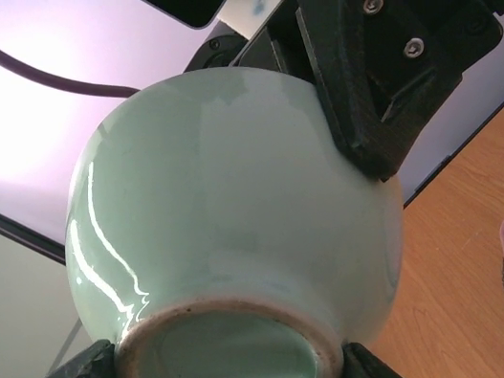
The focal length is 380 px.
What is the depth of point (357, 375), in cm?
7.8
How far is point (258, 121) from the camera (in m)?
0.093
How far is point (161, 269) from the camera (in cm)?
8.4
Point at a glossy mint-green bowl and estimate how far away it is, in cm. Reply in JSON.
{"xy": [231, 249], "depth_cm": 8.2}
